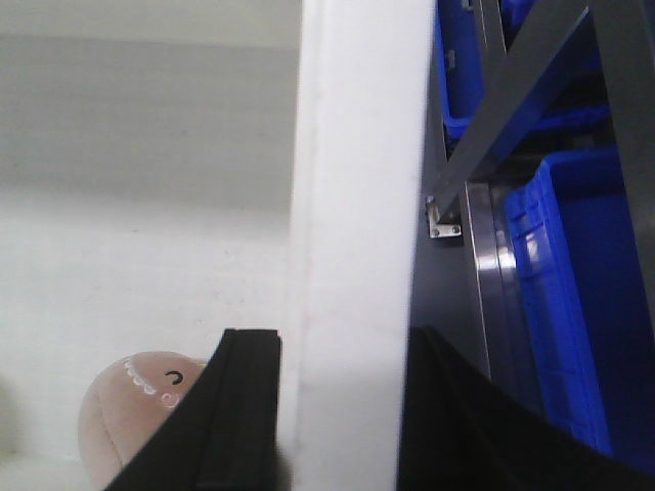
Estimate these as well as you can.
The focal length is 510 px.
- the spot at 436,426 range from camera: 0.084 m
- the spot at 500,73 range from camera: 0.563 m
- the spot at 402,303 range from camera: 0.078 m
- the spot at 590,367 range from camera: 0.591 m
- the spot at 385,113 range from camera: 0.079 m
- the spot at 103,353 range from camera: 0.302 m
